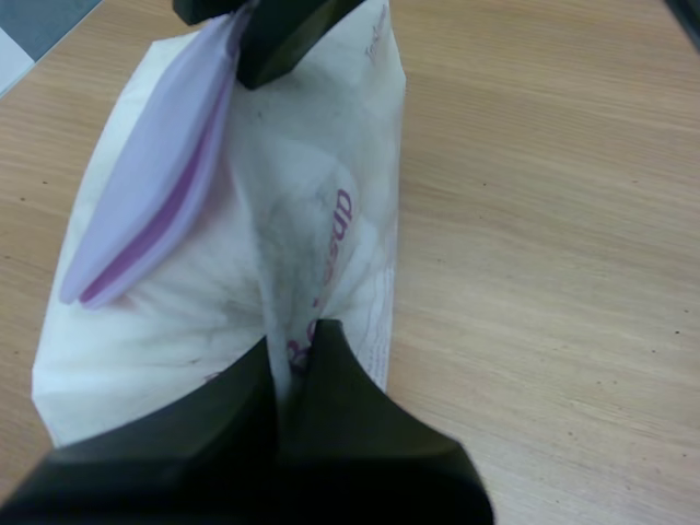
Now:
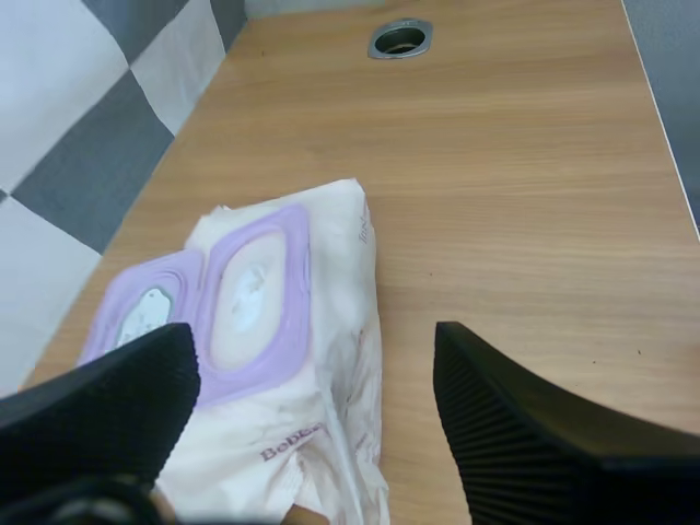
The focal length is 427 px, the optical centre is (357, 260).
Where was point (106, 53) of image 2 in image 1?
out of view
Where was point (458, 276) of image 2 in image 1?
[519, 193]
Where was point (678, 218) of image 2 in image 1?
out of view
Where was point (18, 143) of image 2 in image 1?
out of view
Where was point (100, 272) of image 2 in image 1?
[31, 84]
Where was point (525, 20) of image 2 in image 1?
out of view
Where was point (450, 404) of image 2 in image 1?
on the gripper
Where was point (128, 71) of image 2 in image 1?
out of view
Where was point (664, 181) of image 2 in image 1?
out of view
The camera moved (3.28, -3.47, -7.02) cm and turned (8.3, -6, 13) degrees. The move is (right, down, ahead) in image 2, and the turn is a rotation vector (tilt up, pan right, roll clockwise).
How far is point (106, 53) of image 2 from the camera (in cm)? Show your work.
In image 1: out of view, so can't triangulate
Depth ≈ 36.9 cm
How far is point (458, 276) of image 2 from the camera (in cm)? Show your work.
In image 1: (519, 193)
Lens distortion: small
Without the rotation = (519, 193) rotated by (-8.3, 6, -13) degrees = (555, 213)
Shift in x = 555 - 458 = 97 px
Pixels from centre = 555 - 357 = 198 px
Depth = (focal length * move right - pixels from centre * move ahead) / shift = (427 * 3.28 - 198 * (-7.02)) / 97 = (1400.56 - (-1389.96)) / 97 = 2790.52 / 97 = 28.8 cm
